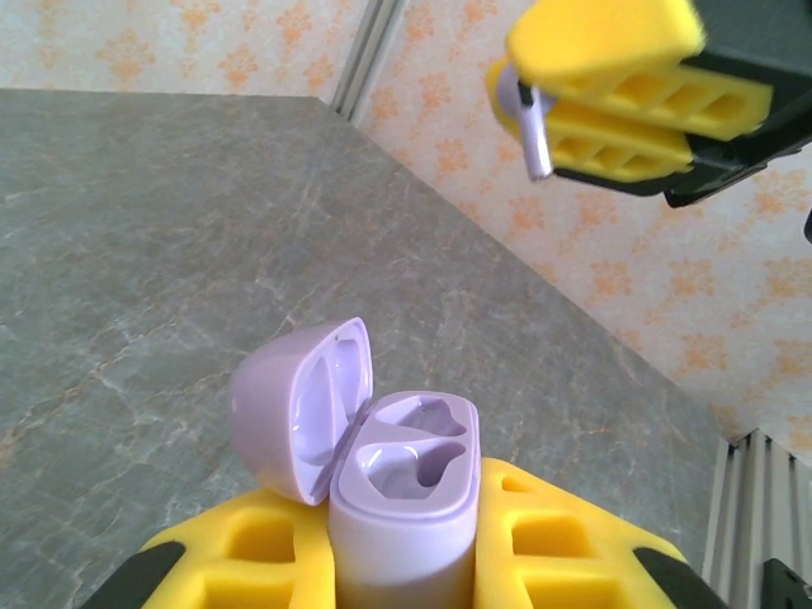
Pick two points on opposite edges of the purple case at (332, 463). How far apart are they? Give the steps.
Real size ≈ 3.2 cm
Opposite edges: (246, 463), (478, 463)
Apparent size = 478 - 246 = 232 px
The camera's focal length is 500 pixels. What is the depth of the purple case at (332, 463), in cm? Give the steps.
Depth = focal length × real size / apparent size = 500 × 3.2 / 232 = 6.9 cm
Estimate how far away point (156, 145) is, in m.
0.485
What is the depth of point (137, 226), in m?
0.393
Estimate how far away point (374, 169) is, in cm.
66.1
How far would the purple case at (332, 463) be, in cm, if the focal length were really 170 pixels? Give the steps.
Depth = focal length × real size / apparent size = 170 × 3.2 / 232 = 2.3 cm
